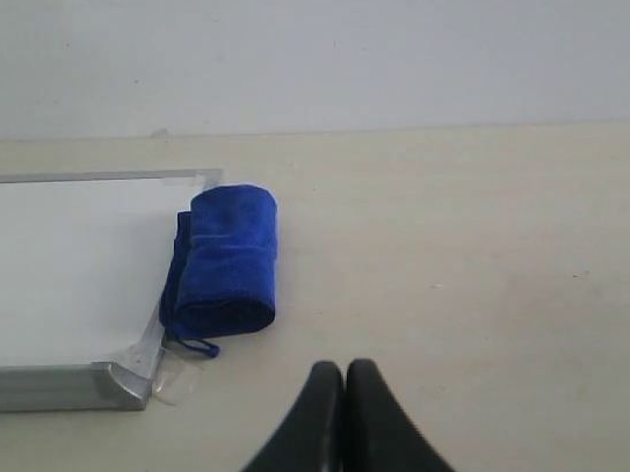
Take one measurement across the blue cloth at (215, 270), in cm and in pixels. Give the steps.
Actual size ~ 8.0 cm
Endpoints: (170, 268), (275, 273)
Size in the image = sqrt((275 - 170)**2 + (273 - 268)**2) = 105 px
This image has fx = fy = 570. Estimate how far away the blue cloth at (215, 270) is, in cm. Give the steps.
Distance = focal length * actual size / size in the image = 570 * 8.0 / 105 = 43.4 cm
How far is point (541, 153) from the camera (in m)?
0.606
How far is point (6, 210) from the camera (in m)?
0.531
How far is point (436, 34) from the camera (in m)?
0.604
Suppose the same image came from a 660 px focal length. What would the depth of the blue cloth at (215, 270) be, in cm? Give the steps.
Distance = focal length * actual size / size in the image = 660 * 8.0 / 105 = 50.3 cm
